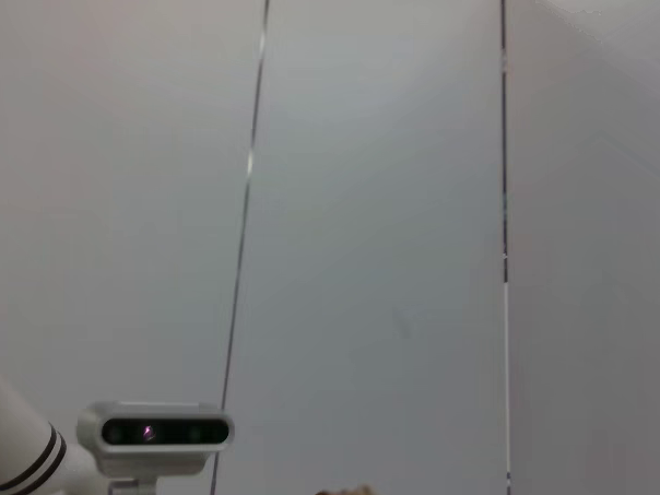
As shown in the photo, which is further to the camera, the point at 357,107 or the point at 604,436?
the point at 357,107

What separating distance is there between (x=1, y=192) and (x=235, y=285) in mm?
290

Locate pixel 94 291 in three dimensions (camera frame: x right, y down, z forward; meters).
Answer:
(-0.276, 0.051, 0.781)

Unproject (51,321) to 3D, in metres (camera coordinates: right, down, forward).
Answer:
(-0.316, 0.085, 0.758)

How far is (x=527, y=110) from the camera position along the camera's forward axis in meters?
0.981

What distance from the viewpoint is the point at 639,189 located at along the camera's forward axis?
74.7cm

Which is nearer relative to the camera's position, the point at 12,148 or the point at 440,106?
the point at 12,148

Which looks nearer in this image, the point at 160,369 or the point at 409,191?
the point at 160,369

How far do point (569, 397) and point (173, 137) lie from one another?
1.936 feet

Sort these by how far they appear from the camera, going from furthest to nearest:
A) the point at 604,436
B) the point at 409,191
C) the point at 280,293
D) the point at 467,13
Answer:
the point at 467,13 > the point at 409,191 > the point at 280,293 > the point at 604,436

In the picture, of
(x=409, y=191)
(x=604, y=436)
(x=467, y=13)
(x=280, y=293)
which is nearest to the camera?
(x=604, y=436)

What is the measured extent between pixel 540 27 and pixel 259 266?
0.547 metres

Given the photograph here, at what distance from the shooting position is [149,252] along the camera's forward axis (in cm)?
81.2

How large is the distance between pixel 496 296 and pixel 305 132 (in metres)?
0.359

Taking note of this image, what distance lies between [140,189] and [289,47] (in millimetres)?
305

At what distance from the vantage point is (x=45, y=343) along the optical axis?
75.0 cm

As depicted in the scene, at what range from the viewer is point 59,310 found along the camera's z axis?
764mm

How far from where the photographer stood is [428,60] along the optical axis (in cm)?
102.7

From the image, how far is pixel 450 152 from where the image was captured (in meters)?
0.994

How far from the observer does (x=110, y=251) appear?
2.619 feet

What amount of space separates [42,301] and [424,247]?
19.64 inches

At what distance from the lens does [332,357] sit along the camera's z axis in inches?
33.49

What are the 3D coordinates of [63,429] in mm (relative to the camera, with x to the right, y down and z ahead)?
(-292, 201, 733)
